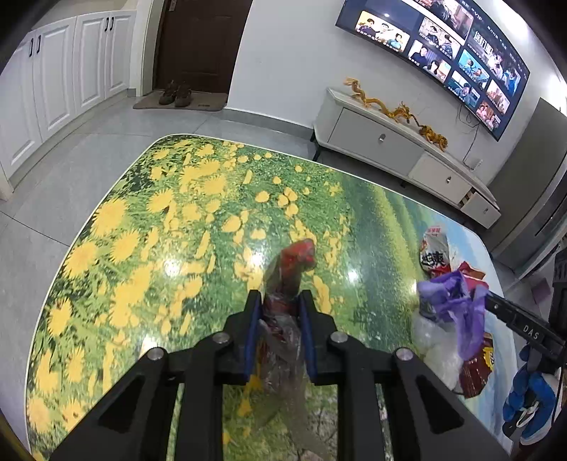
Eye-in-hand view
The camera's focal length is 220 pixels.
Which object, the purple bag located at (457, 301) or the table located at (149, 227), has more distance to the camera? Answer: The table.
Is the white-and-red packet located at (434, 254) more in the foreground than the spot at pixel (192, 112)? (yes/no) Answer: Yes.
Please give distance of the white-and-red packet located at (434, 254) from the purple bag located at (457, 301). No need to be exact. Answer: 4 in.
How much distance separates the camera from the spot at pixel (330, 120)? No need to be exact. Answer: 39 in.
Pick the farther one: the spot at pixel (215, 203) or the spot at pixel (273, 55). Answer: The spot at pixel (273, 55).
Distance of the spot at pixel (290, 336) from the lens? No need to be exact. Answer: 4 in.
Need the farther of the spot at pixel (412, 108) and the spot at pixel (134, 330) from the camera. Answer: The spot at pixel (412, 108).
